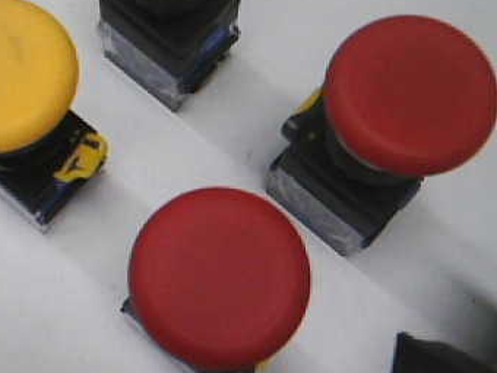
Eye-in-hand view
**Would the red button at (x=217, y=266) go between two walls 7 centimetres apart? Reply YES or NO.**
YES

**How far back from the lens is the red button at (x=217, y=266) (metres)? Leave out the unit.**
0.149

